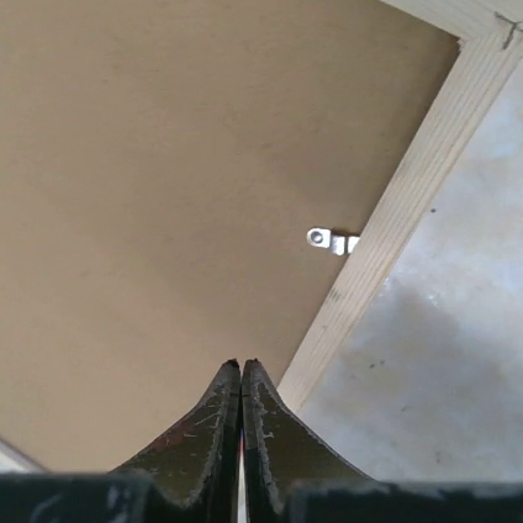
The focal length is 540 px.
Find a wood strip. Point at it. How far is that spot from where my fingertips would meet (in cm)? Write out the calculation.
Where the fingertips would meet: at (242, 368), depth ≈ 14.9 cm
Wood strip: at (486, 62), depth ≈ 15.7 cm
Ahead = object depth - fingertip depth = 15.7 - 14.9 = 0.8 cm
Right of the fingertips ≈ 7.2 cm
Down from the fingertips ≈ -8.9 cm
Straight-line distance = √(ahead² + right² + down²) = √(0.8² + 7.2² + (-8.9)²) = 11.5 cm
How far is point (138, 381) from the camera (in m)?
0.325
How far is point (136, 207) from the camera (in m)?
0.253
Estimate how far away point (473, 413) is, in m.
0.229
